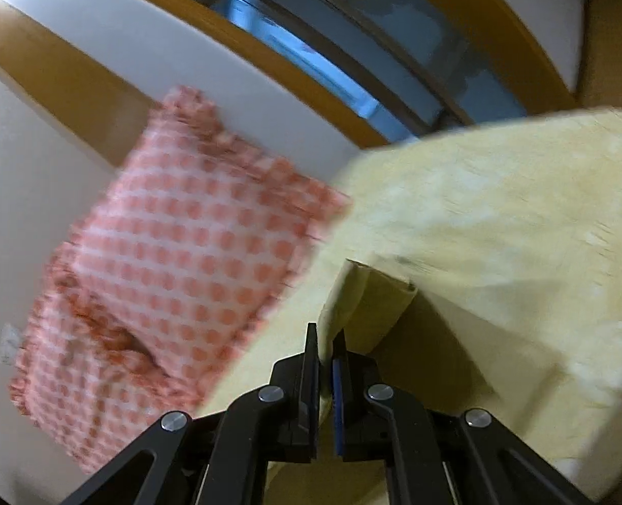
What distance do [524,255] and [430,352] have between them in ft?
0.25

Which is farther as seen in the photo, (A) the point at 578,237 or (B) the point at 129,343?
(B) the point at 129,343

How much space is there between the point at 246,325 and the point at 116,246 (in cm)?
26.1

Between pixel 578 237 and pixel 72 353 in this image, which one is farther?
pixel 72 353

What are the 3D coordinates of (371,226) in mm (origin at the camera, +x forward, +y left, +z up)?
(327, -64, 28)

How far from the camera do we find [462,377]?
132mm

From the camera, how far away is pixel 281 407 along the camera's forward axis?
0.08 meters

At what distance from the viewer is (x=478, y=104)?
1.18 metres

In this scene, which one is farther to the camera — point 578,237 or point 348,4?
point 348,4

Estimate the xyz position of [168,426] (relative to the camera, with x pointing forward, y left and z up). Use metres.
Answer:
(0.064, 0.036, -0.043)

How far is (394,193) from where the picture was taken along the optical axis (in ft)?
1.08

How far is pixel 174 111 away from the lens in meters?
0.53

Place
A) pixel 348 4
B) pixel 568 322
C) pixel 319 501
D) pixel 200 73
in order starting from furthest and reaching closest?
pixel 348 4
pixel 200 73
pixel 319 501
pixel 568 322

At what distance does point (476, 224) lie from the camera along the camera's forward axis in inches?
7.48

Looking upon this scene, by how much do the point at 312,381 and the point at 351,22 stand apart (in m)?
1.31

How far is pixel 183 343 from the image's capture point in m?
0.46

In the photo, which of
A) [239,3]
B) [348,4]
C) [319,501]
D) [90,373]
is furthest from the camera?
[239,3]

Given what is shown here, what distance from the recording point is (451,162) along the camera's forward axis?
26.2 cm

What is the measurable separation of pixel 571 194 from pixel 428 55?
50.41 inches

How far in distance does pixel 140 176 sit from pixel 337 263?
0.37 metres

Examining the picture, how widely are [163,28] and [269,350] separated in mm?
722

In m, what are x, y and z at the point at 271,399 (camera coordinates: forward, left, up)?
(0.078, 0.011, -0.039)

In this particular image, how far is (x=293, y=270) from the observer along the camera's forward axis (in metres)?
0.45
